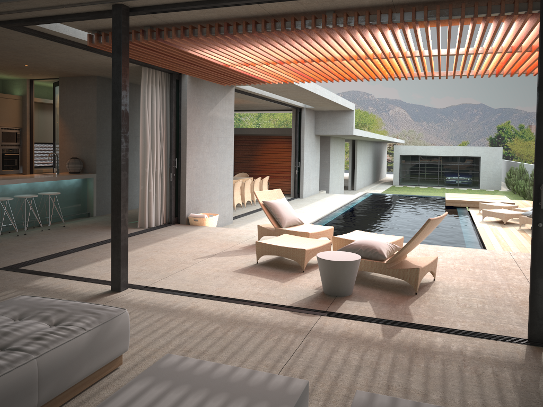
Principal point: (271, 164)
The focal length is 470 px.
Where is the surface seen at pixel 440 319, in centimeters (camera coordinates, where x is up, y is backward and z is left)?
(-142, -428, -155)

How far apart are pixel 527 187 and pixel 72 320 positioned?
2383cm

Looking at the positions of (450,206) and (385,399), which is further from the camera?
(450,206)

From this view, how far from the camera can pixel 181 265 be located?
605cm

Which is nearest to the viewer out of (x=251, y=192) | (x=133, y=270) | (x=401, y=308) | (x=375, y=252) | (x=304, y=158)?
(x=401, y=308)

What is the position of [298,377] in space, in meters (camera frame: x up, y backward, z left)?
(-1.42, -3.11, -0.18)

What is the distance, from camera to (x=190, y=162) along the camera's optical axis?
9.24 m

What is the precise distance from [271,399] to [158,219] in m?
6.85

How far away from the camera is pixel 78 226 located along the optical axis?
340 inches

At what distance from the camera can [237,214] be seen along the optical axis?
12520mm

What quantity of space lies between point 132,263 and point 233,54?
122 inches

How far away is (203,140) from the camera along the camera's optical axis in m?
9.73

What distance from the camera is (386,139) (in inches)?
1113

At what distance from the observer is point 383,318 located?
4.27 metres

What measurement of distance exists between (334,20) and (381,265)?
269cm

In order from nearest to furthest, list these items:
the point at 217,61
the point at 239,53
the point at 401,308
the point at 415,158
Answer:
the point at 401,308 → the point at 239,53 → the point at 217,61 → the point at 415,158

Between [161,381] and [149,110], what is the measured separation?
262 inches

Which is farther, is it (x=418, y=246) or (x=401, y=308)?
(x=418, y=246)

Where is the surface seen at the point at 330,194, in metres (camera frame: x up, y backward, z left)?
(-1.20, -18.44, -2.31)

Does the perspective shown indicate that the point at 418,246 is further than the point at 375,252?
Yes

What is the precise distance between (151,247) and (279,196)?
7.39 feet

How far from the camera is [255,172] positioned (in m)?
22.4

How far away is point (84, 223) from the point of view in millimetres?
8921
